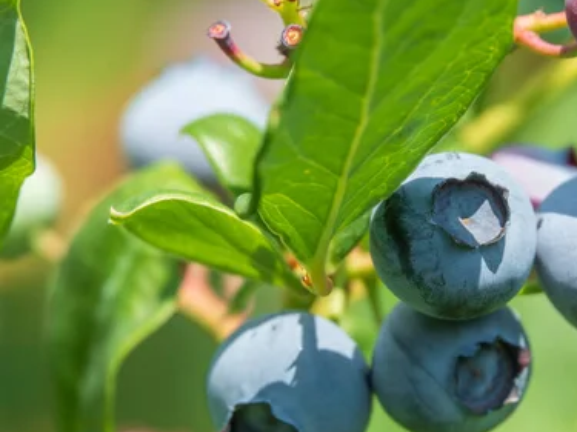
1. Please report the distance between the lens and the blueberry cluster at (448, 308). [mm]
Approx. 190 mm.
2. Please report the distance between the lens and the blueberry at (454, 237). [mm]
Approx. 188 mm.
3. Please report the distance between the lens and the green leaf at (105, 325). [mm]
Approx. 242 mm.
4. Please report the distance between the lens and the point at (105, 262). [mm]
Approx. 240 mm.
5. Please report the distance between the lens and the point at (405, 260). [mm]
Approx. 189 mm.
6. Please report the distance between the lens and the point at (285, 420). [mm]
Approx. 196 mm.
